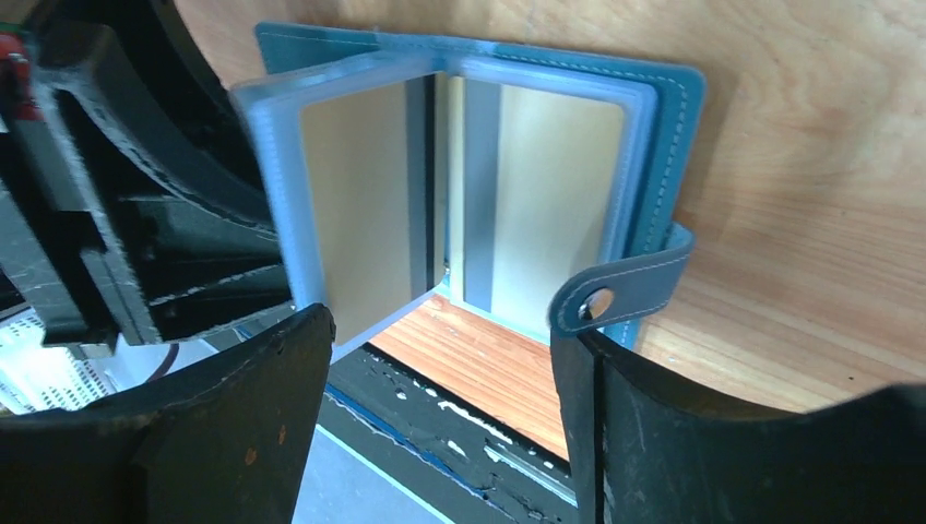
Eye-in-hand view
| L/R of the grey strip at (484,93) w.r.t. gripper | right |
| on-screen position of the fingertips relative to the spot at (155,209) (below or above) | below |
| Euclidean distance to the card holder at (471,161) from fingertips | 2.0 inches |
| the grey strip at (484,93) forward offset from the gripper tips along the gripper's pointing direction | 1.8 inches |
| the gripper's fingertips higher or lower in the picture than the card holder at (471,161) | lower |
